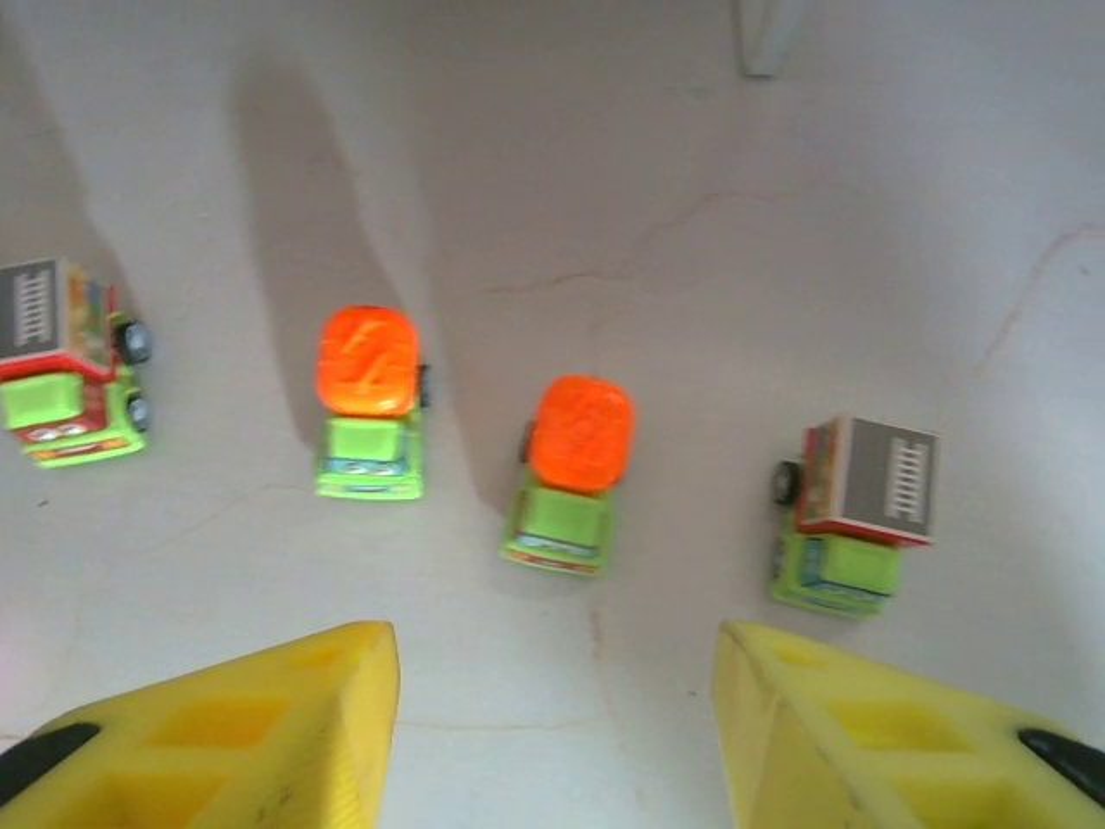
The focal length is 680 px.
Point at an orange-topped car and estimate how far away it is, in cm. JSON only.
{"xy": [577, 441], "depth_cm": 17.1}
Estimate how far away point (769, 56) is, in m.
0.234
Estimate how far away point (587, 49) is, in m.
0.246
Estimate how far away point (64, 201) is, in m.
0.225
